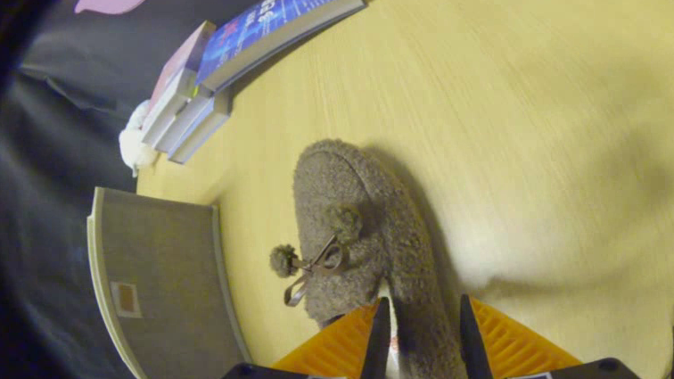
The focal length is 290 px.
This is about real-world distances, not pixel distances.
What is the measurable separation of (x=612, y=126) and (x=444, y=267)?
0.18m

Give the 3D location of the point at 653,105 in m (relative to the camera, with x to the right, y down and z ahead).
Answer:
(0.222, -0.078, 0.110)

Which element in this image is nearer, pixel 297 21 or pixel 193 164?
pixel 297 21

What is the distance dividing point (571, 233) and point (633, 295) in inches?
3.03

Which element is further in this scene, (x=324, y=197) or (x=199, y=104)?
(x=199, y=104)

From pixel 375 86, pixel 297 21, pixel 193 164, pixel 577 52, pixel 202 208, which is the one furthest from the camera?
pixel 193 164

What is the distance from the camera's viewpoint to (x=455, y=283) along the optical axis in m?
0.19

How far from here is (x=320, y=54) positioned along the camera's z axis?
1.066 feet

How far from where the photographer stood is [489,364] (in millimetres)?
71

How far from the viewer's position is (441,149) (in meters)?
0.21

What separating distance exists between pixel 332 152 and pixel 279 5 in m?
0.33

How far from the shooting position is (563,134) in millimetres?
157

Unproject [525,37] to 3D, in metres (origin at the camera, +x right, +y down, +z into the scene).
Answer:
(0.148, -0.157, 0.181)

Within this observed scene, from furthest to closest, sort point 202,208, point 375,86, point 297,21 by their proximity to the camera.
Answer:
point 202,208 → point 297,21 → point 375,86

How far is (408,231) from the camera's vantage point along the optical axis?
0.548ft

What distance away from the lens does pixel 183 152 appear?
46.7 cm

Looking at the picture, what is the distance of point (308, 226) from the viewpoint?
0.20m

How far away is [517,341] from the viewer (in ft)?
0.26

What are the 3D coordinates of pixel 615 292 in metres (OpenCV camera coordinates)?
(0.182, 0.085, 0.119)

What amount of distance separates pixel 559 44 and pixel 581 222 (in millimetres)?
172

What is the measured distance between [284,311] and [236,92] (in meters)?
0.36

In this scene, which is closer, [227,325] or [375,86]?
[375,86]

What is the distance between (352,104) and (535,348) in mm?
266
